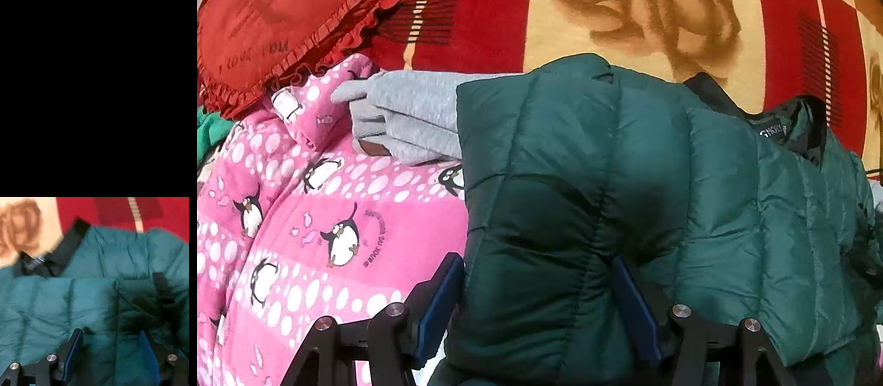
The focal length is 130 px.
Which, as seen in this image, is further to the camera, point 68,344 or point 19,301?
point 19,301

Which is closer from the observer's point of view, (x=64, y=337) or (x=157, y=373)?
(x=157, y=373)

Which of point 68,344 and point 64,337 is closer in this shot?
point 68,344

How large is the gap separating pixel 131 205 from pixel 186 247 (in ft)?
0.412

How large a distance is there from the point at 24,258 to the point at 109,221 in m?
0.175

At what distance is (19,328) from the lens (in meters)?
0.128

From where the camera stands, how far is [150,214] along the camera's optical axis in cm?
19.1

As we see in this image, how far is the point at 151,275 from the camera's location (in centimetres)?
13.3

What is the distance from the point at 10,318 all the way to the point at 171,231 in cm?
28.1

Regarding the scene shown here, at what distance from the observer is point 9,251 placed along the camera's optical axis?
0.878ft

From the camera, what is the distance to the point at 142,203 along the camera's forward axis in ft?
0.609

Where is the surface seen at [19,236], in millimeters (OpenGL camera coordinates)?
(-173, 127, -250)

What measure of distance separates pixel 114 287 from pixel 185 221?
19.8 cm

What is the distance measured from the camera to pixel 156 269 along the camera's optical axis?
0.133m

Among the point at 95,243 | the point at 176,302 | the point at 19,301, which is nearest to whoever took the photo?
the point at 176,302

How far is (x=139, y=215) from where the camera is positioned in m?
0.196

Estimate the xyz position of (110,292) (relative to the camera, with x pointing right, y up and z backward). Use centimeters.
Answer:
(1.5, -0.1, -12.9)

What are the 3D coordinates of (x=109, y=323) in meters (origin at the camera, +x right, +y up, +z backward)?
(0.014, -0.030, -0.121)

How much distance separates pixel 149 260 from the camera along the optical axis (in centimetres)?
13.8

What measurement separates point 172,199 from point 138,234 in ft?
0.406

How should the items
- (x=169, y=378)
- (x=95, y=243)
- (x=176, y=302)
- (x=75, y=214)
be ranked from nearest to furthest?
(x=169, y=378) → (x=176, y=302) → (x=95, y=243) → (x=75, y=214)

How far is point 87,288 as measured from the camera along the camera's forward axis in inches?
5.39

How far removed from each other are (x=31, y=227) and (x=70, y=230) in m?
0.130
